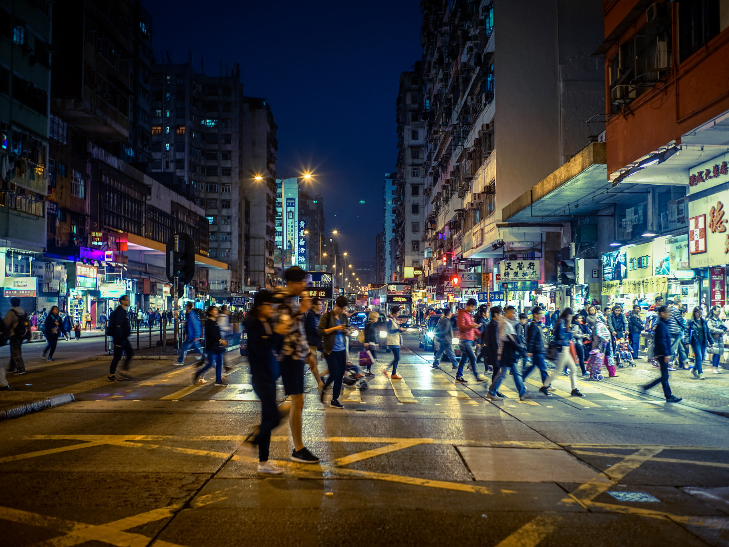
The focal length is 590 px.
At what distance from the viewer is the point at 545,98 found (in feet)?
104

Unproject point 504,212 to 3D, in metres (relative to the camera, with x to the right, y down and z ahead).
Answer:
(6.38, -2.76, 26.67)

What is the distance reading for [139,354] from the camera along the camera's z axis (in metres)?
19.0

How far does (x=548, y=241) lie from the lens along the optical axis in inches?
1140

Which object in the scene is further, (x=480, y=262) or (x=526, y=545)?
(x=480, y=262)

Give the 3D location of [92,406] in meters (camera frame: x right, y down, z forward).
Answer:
(-4.50, 2.20, 9.93)

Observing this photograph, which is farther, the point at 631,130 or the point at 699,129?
the point at 631,130

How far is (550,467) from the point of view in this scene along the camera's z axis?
236 inches

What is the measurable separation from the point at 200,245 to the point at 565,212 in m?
52.0

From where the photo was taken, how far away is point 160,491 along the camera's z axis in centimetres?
508

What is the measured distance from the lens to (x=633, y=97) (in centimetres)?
1568

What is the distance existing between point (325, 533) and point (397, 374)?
11257 mm

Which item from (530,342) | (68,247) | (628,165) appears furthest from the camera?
(68,247)

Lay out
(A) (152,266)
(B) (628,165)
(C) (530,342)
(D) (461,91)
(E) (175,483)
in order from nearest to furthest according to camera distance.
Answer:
(E) (175,483) → (C) (530,342) → (B) (628,165) → (D) (461,91) → (A) (152,266)

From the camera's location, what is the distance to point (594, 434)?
7.78 meters

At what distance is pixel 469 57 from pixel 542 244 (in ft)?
52.2

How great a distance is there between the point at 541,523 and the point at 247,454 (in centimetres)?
330

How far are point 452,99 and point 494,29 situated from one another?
16142 mm

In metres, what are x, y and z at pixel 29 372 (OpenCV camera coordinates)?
(-8.47, 2.49, 15.22)

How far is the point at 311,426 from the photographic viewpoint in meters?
8.14

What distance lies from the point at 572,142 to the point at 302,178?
1540 cm

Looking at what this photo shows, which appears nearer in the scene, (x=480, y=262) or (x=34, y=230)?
(x=34, y=230)

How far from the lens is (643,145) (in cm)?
1508
